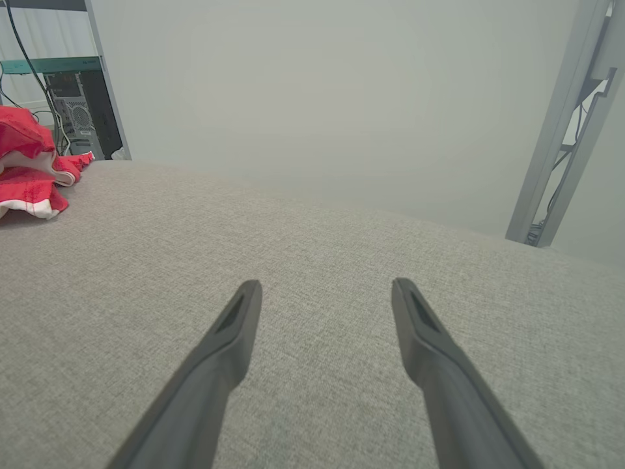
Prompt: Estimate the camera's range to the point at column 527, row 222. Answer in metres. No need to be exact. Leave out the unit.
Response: 0.50

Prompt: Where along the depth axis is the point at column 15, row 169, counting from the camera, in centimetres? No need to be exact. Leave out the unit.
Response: 29

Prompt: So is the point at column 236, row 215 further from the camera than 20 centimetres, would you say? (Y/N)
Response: Y.

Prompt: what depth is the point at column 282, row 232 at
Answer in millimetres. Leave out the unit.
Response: 251

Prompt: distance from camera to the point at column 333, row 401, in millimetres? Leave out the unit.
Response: 117

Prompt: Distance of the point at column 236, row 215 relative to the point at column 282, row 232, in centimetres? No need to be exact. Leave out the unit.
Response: 6

